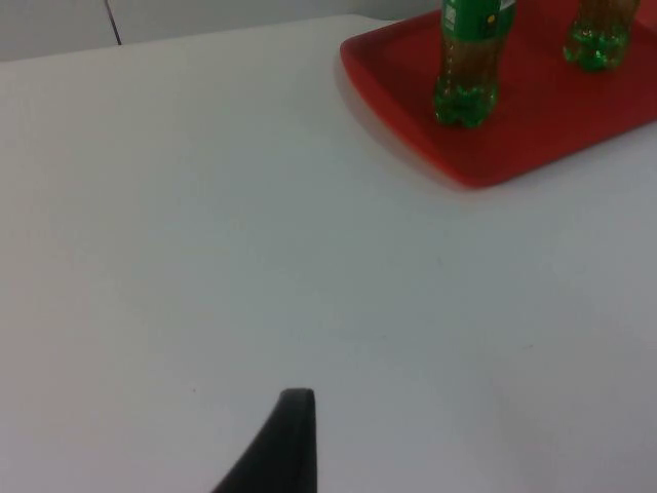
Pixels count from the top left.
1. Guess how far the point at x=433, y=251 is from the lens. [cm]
51.8 cm
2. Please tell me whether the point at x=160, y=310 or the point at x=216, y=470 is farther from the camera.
the point at x=160, y=310
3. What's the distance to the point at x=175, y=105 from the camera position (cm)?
65.4 cm
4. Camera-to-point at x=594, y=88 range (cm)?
64.3 cm
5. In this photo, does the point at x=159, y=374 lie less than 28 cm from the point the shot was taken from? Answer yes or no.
no
